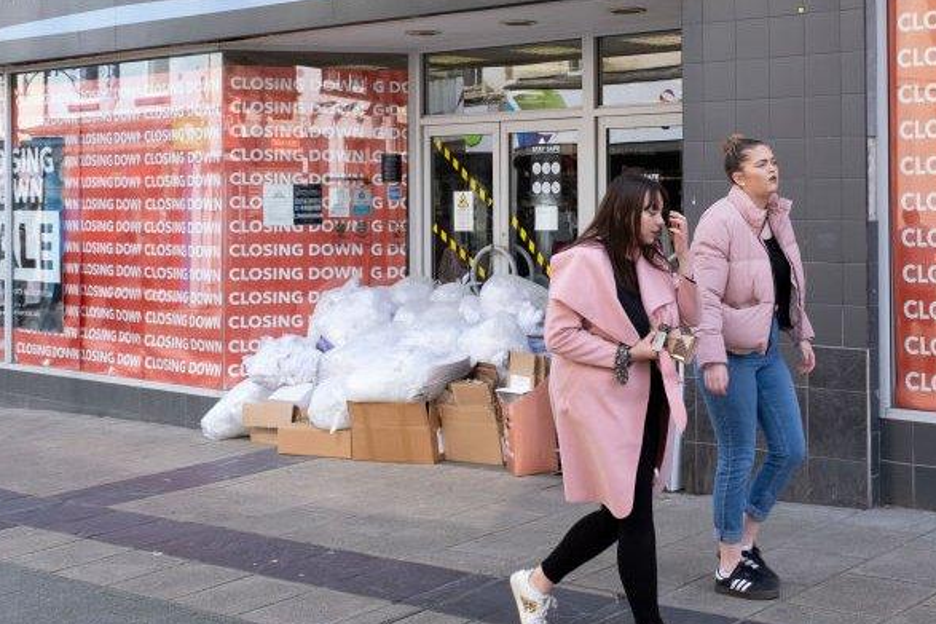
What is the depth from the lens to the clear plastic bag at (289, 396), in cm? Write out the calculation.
Edges: (269, 395), (311, 395)
Real span parallel to the image plane ≈ 28.7 cm
Apparent span = 311 - 269 = 42 px
Focal length ≈ 1350 px
Depth = focal length * real span / apparent span = 1350 * 28.7 / 42 = 922.5 cm
